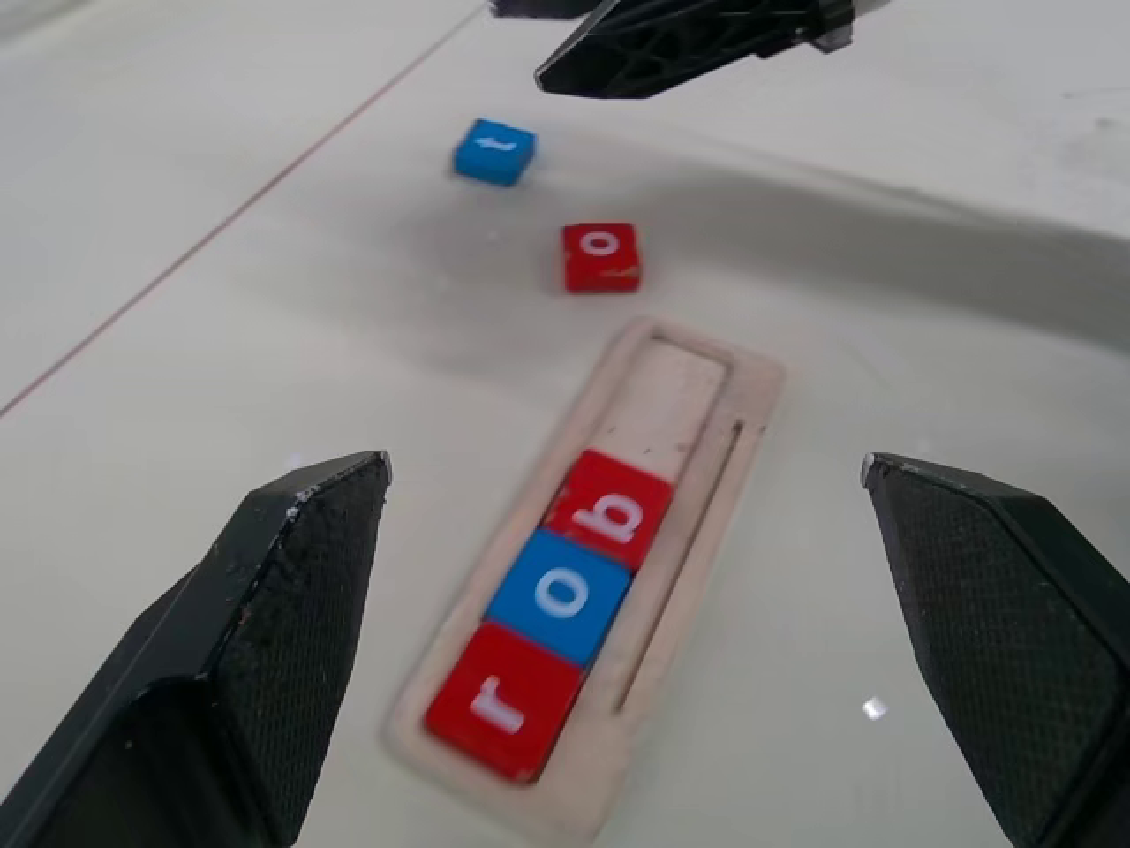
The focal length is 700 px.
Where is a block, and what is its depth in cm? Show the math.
Position in the image: (558, 599)
Opposite edges: (511, 570), (610, 622)
Size in pixels = √((610 − 511)² + (622 − 570)²) = 112 px
Actual size ≈ 3.0 cm
Depth = focal length × actual size / size in pixels = 700 × 3.0 / 112 = 18.8 cm
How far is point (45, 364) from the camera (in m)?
0.238
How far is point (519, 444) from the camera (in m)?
0.230
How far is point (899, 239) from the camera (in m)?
0.297
